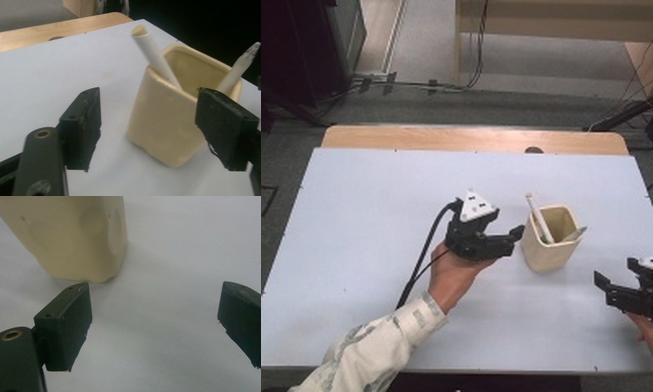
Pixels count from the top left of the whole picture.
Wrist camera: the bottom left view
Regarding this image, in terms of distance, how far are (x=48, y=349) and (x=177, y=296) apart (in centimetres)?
13.1

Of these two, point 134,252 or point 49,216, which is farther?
point 134,252

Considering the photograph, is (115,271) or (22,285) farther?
(22,285)

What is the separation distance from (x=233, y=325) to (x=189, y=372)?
7.0cm

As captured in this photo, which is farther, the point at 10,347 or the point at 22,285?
the point at 22,285

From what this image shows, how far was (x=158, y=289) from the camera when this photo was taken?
180 mm

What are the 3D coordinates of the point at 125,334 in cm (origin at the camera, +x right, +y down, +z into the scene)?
(-0.4, 3.6, 15.9)

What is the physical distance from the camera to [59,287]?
193 millimetres

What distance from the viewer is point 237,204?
0.798 ft

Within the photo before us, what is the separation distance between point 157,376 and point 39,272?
0.547ft

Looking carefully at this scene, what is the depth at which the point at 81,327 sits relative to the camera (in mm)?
91

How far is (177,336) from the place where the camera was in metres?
0.154

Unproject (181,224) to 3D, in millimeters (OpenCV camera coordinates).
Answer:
(68, -93, 231)

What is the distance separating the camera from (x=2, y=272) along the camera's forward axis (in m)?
0.211

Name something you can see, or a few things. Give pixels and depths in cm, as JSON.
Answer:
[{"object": "cup", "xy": [72, 233], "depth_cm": 12.9}]

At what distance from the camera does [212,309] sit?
0.536 ft

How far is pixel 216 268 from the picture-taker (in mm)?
188

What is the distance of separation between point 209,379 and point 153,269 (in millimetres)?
117
